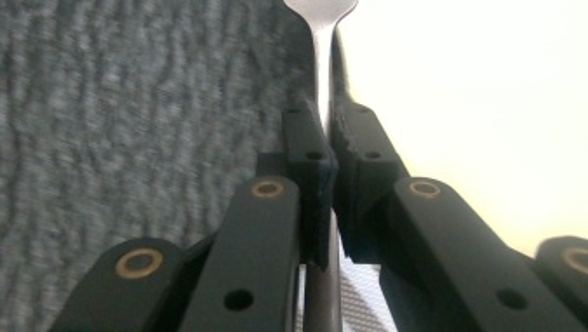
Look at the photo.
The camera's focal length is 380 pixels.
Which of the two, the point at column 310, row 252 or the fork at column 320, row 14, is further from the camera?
The fork at column 320, row 14.
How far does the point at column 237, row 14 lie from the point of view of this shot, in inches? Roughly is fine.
Approximately 6 inches.
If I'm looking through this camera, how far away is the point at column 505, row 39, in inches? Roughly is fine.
Approximately 7 inches.
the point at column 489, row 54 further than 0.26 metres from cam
No.
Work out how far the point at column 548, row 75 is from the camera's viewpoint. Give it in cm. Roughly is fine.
Approximately 18 centimetres.
